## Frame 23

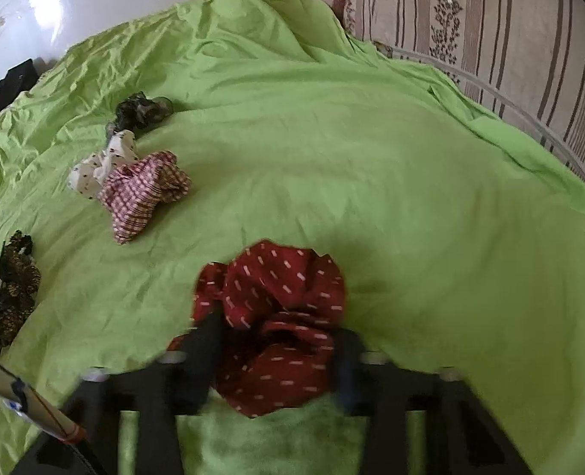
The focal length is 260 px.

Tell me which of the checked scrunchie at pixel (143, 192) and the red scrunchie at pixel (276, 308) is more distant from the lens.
the checked scrunchie
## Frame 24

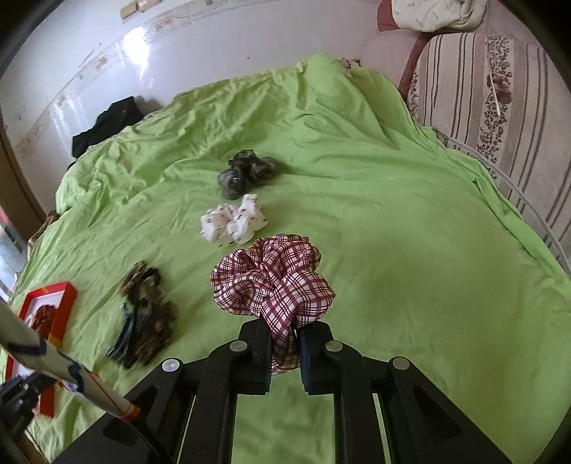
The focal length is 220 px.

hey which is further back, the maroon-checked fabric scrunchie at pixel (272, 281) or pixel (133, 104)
pixel (133, 104)
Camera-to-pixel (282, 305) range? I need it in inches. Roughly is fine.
about 4 inches
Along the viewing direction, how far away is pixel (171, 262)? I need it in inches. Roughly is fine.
about 11 inches
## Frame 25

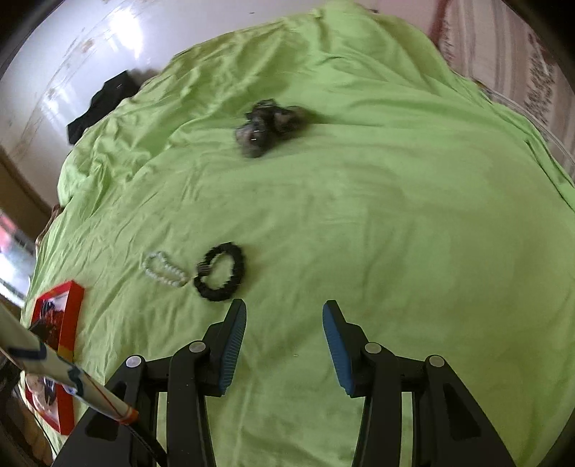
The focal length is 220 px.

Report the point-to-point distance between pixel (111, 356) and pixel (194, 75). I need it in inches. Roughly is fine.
about 19 inches
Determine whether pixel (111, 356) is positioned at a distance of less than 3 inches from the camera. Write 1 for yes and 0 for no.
0
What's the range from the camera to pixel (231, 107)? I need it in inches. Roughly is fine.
about 13 inches
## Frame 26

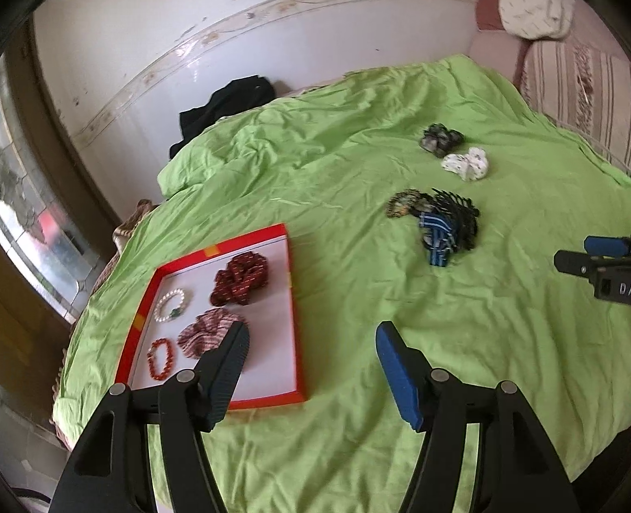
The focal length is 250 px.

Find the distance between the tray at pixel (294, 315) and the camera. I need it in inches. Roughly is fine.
about 10 inches
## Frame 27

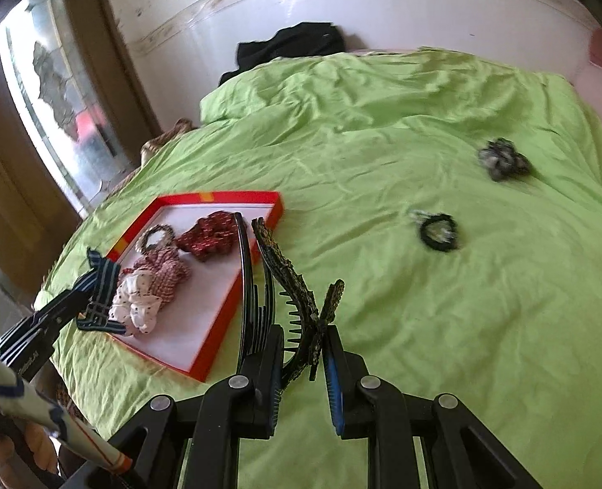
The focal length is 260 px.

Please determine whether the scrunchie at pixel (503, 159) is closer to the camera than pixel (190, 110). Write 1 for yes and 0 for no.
1
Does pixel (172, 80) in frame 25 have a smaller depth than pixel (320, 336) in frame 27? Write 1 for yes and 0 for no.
0
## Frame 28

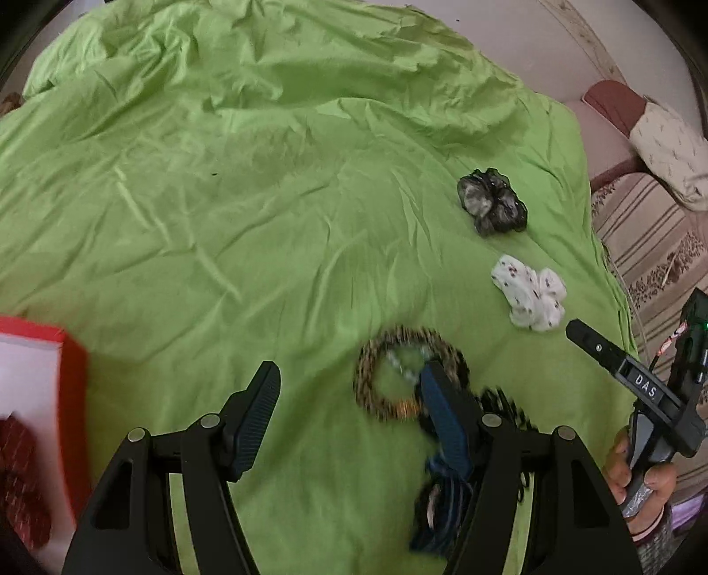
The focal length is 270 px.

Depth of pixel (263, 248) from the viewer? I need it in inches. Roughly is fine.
about 6 inches
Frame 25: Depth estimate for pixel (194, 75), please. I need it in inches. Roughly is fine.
about 12 inches
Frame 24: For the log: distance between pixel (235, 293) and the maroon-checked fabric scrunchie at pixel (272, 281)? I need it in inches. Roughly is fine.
about 1 inch
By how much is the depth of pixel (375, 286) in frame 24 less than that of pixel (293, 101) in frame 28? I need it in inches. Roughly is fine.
2 inches
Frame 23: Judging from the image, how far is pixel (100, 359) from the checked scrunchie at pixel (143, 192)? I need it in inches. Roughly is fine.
about 4 inches
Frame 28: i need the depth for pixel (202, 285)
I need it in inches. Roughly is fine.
about 5 inches
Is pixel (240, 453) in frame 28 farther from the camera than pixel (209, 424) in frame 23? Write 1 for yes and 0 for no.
0
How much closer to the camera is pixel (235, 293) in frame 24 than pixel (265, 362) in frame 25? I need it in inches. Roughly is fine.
1 inch
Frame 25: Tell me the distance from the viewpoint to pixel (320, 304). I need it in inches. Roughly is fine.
about 6 inches
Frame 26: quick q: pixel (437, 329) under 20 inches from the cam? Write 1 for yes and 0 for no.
1
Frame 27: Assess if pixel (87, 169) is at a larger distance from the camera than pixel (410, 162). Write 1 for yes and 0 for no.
1
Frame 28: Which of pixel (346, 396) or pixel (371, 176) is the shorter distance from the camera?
pixel (346, 396)
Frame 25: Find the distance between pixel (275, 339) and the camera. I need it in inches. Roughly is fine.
about 6 inches
